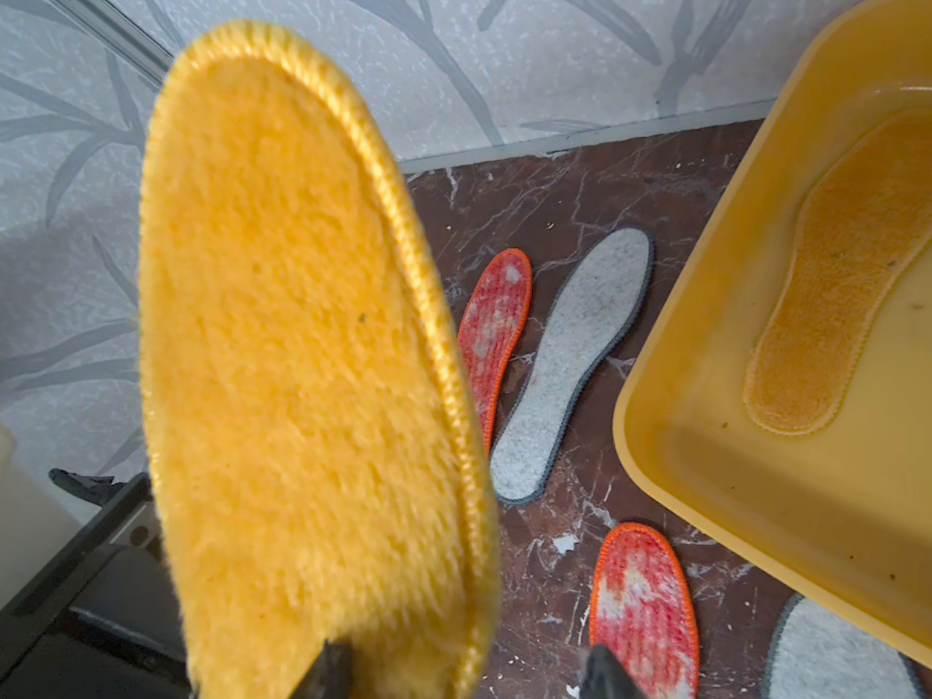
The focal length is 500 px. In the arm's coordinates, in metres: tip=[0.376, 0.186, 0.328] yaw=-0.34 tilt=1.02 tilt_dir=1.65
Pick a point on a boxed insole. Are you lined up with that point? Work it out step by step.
Boxed insole: pixel (852, 270)
Going straight down, the gripper lands at: (462, 665)
Gap right in the image ≈ 0.124 m
Gap up in the image ≈ 0.217 m
Image right, in the arm's axes = (cos(yaw), sin(yaw)) = (cos(-0.34), sin(-0.34)) = (0.943, -0.333)
Image up, in the arm's axes = (-sin(yaw), cos(yaw)) = (0.333, 0.943)
Move = gap right × image right + gap up × image up = 0.124 × (0.943, -0.333) + 0.217 × (0.333, 0.943) = (0.189, 0.163) m
New position = tip + move = (0.376, 0.186) + (0.189, 0.163) = (0.565, 0.349) m
Distance to move = √(0.189² + 0.163²) = 0.250 m
Lined up (within 0.02 m)? 0.250 ≥ 0.02, so no
